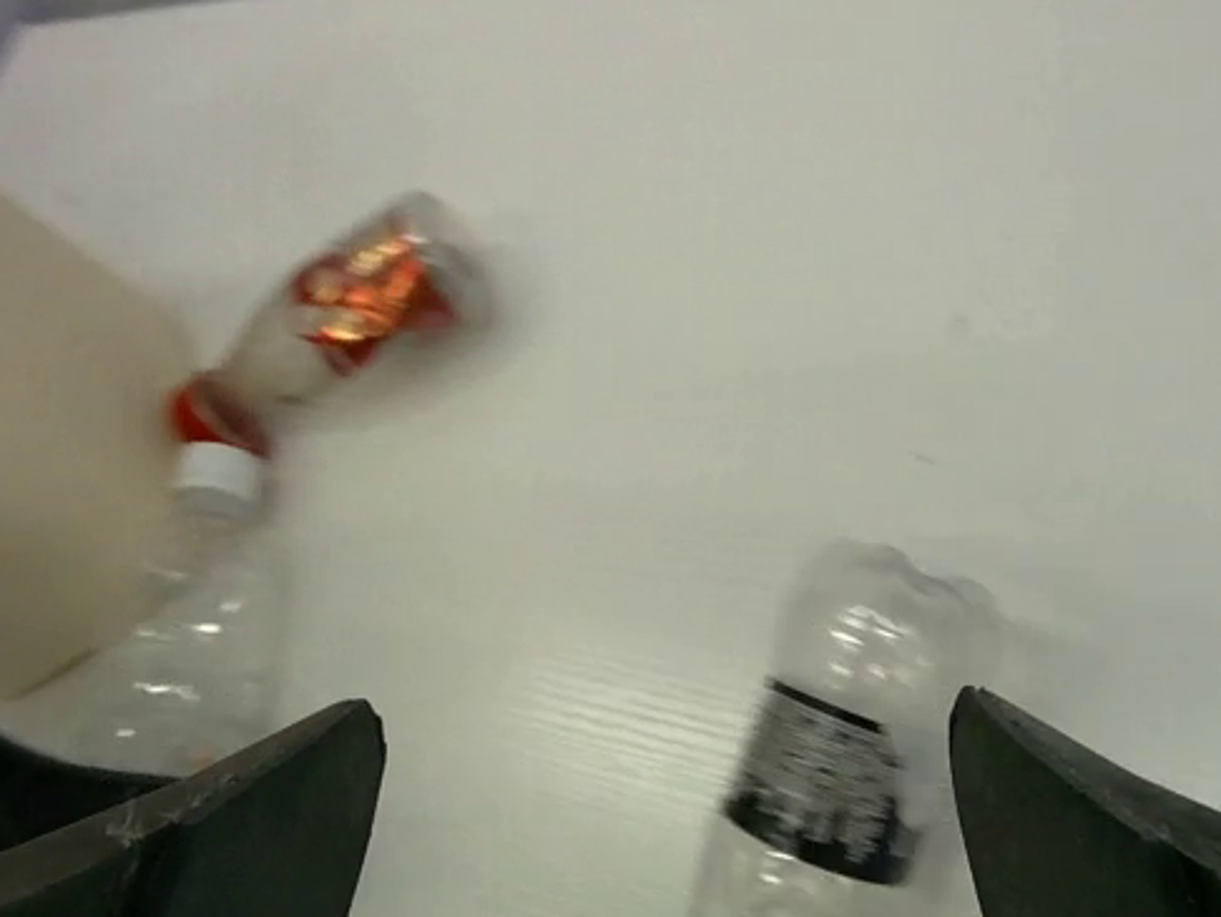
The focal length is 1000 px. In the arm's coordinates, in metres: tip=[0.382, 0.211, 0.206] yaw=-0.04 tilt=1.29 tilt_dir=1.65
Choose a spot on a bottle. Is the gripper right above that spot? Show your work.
Bottle: pixel (835, 797)
Going straight down, the gripper lands at: (859, 830)
Gap right in the image ≈ -0.005 m
Gap up in the image ≈ 0.008 m
Image right, in the arm's axes = (cos(yaw), sin(yaw)) = (cos(-0.04), sin(-0.04)) = (0.999, -0.040)
Image up, in the arm's axes = (-sin(yaw), cos(yaw)) = (0.040, 0.999)
Move = gap right × image right + gap up × image up = -0.005 × (0.999, -0.040) + 0.008 × (0.040, 0.999) = (-0.005, 0.008) m
Goal = tip + move = (0.382, 0.211) + (-0.005, 0.008) = (0.377, 0.219) m
Length of the move = √((-0.005)² + 0.008²) = 0.009 m
Lined up (within 0.02 m)? 0.009 < 0.02, so yes
